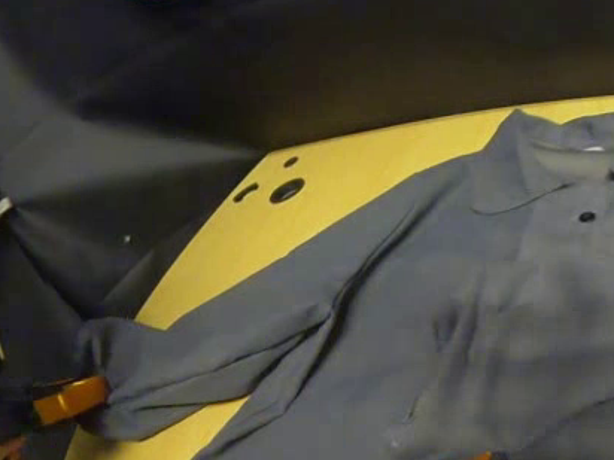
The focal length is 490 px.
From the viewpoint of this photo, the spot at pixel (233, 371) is 15.6 inches away.
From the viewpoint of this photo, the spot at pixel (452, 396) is 10.1 inches away.
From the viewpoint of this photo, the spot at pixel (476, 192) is 17.4 inches away.
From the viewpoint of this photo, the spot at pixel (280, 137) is 29.6 inches away.
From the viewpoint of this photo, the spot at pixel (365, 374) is 13.1 inches away.
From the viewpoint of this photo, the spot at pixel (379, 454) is 10.6 inches away.
